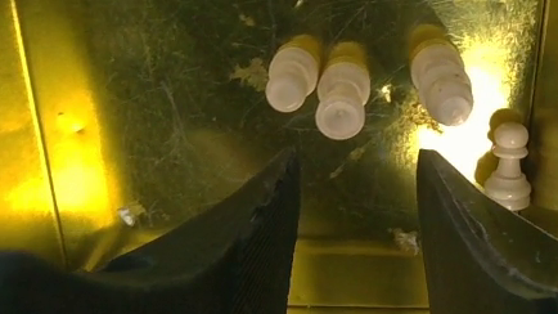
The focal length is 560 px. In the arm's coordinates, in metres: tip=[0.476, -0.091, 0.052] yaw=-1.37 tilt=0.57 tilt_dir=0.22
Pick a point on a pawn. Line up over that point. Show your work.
Pawn: pixel (507, 187)
Spot straight below the gripper: (362, 109)
Error right in the image ≈ 0.048 m
Error up in the image ≈ -0.022 m
Image right, in the arm's axes = (cos(yaw), sin(yaw)) = (cos(-1.37), sin(-1.37)) = (0.199, -0.980)
Image up, in the arm's axes = (-sin(yaw), cos(yaw)) = (0.980, 0.199)
Move = error right × image right + error up × image up = 0.048 × (0.199, -0.980) + (-0.022) × (0.980, 0.199) = (-0.012, -0.051) m
Goal = tip + move = (0.476, -0.091) + (-0.012, -0.051) = (0.464, -0.142) m
Distance to move = √((-0.012)² + (-0.051)²) = 0.052 m
Already lined up (within 0.02 m)? 0.052 ≥ 0.02, so no
